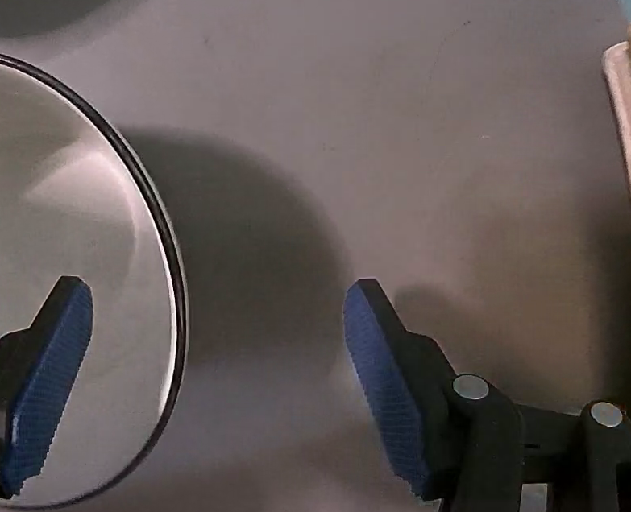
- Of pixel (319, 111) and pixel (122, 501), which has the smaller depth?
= pixel (319, 111)
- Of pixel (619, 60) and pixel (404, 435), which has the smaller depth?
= pixel (404, 435)
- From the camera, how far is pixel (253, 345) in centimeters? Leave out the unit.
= 15.7
